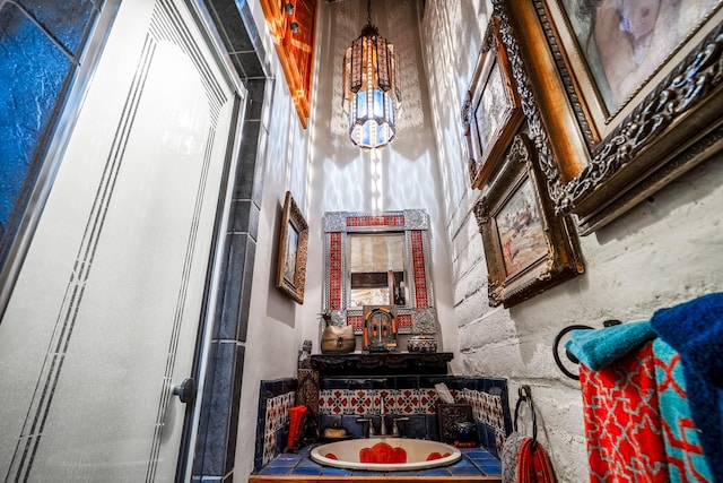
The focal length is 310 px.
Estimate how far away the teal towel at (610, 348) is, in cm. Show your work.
Edge pixels: (565, 349), (656, 335)
Real span ~ 13.5 cm
Span in the image = sqrt((656 - 565)**2 + (349 - 335)**2) = 92 px
Distance = focal length * real span / span in the image = 310 * 13.5 / 92 = 45.5 cm
